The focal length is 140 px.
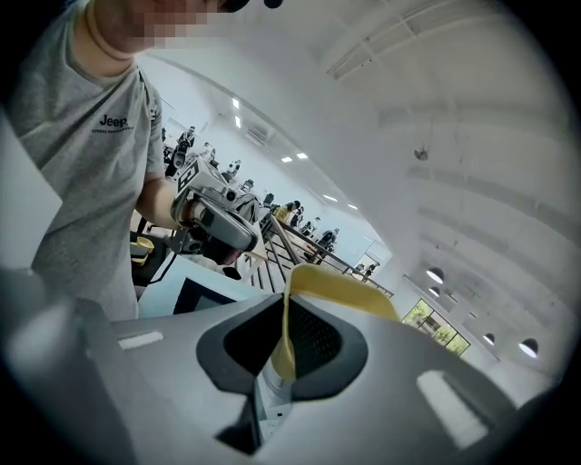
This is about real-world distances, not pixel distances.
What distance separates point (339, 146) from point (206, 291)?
273.6 cm

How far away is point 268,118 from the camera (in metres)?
1.770

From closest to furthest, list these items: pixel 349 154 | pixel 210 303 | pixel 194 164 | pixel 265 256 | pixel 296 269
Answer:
pixel 296 269 < pixel 194 164 < pixel 210 303 < pixel 265 256 < pixel 349 154

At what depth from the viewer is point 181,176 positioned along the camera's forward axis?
0.202 meters

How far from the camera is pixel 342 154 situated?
7.473 ft

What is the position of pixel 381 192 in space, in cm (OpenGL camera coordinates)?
(220.3, 80.2, -283.2)

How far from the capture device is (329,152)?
2.205m

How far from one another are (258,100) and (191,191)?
229.0 centimetres

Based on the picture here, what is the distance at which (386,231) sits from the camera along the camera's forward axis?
3.456 meters

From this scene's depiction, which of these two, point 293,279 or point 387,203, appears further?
point 387,203

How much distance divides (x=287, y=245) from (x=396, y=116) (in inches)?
113.37

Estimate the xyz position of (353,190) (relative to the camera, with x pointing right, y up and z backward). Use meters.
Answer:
(1.372, 0.773, -2.683)

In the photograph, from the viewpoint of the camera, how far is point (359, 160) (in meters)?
2.386

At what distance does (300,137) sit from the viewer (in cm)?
199.2

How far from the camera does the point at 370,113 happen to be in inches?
77.01

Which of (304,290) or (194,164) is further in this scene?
(194,164)

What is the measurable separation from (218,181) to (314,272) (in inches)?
8.04

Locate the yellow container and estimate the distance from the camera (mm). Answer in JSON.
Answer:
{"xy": [343, 293], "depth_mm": 150}
